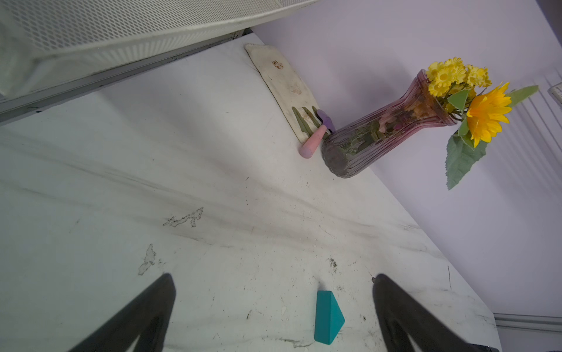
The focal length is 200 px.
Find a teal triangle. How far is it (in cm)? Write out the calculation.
Pixel: (328, 317)
Edge pixels: (315, 316), (344, 318)
Size in pixels = sqrt((344 - 315)**2 + (318 - 316)**2) = 29 px
Physical size ~ 3.9 cm
Depth = focal length * physical size / size in pixels = 200 * 3.9 / 29 = 26.9 cm
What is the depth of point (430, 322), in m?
0.07
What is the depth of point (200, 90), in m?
0.33
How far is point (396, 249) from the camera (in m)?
0.47
